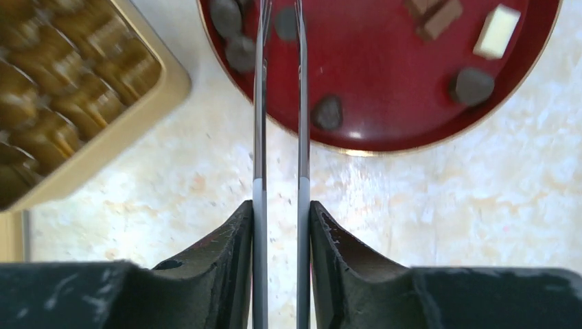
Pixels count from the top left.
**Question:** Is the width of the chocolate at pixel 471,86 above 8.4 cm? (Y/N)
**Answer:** N

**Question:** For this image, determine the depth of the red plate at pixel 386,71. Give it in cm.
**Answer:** 26.9 cm

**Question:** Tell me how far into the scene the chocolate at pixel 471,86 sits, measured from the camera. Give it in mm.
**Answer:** 252 mm

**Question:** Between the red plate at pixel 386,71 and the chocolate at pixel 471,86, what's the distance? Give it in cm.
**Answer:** 7.2 cm

